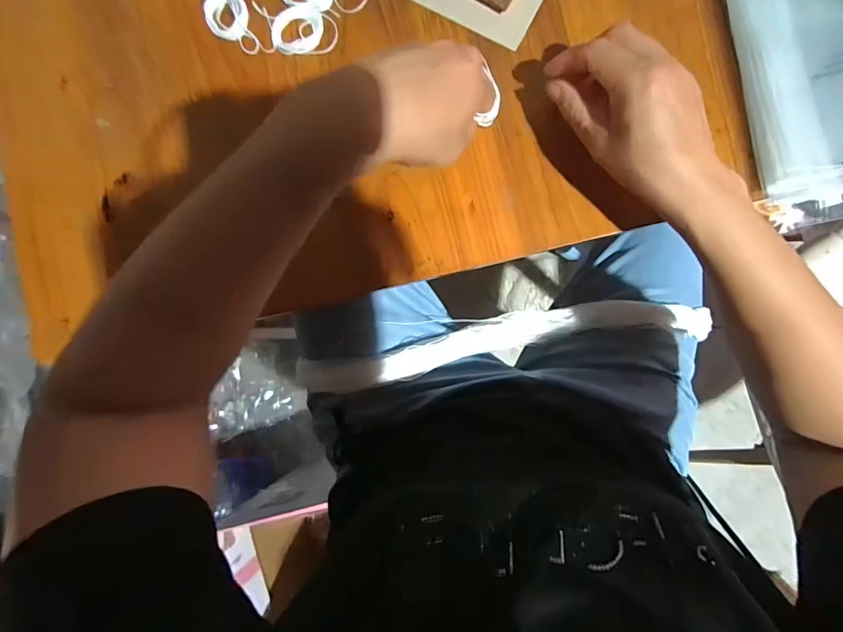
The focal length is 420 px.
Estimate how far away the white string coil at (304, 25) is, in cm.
34.5
